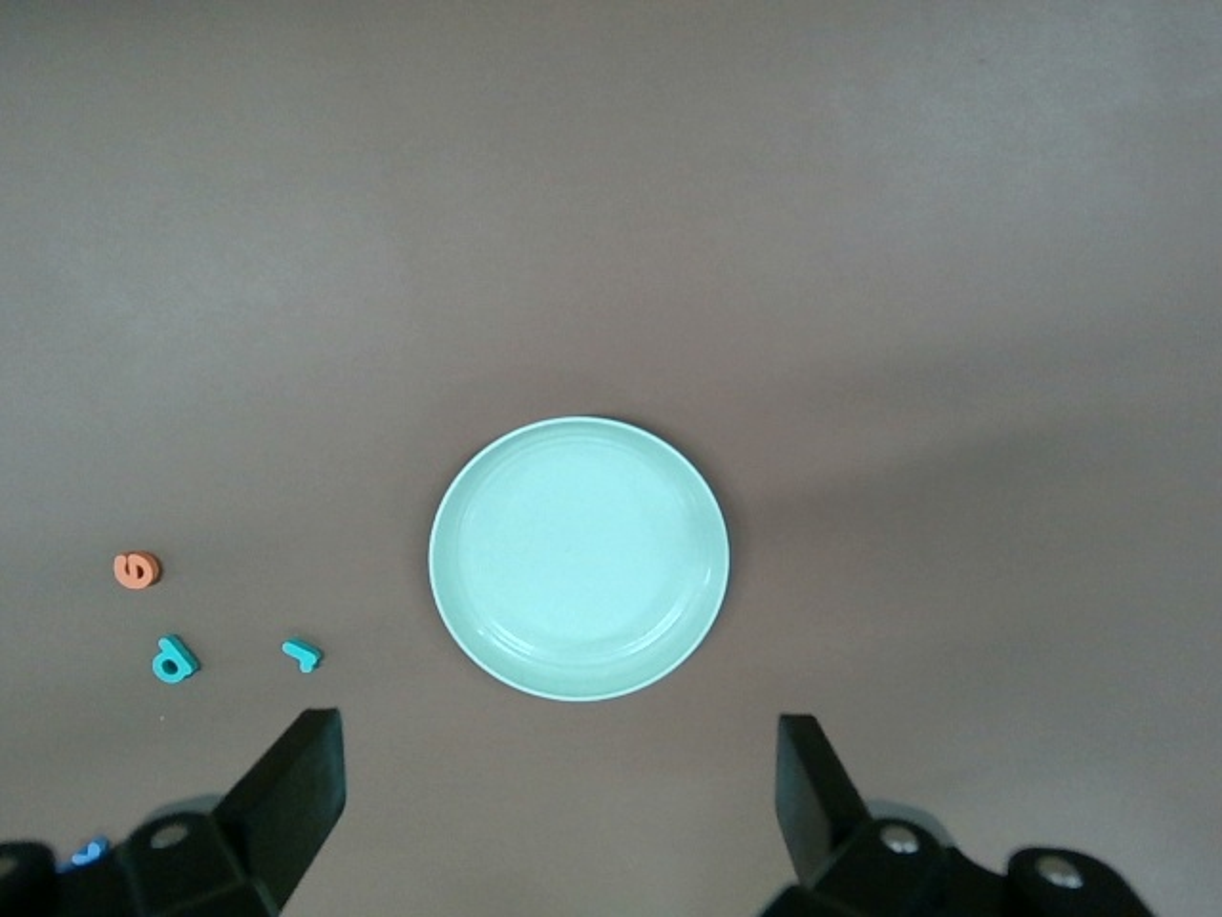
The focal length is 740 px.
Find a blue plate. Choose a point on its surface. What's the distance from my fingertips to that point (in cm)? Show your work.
Where the fingertips would meet: pixel (567, 730), depth ≈ 16.4 cm
Blue plate: pixel (579, 545), depth ≈ 50.8 cm
Ahead = object depth - fingertip depth = 50.8 - 16.4 = 34.4 cm
Right of the fingertips ≈ -1.4 cm
Down from the fingertips ≈ -0.2 cm
Distance = √(ahead² + right² + down²) = √(34.4² + (-1.4)² + (-0.2)²) = 34.4 cm
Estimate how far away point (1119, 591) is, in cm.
53.1
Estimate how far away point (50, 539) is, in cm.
50.0
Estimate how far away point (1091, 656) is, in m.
0.541
